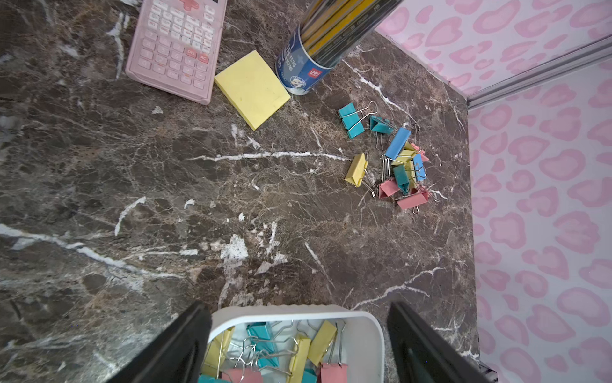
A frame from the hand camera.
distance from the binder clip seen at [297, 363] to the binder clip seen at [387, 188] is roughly 12 in
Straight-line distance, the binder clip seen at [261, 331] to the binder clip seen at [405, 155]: 14 in.
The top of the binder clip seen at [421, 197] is 2 in above the table.
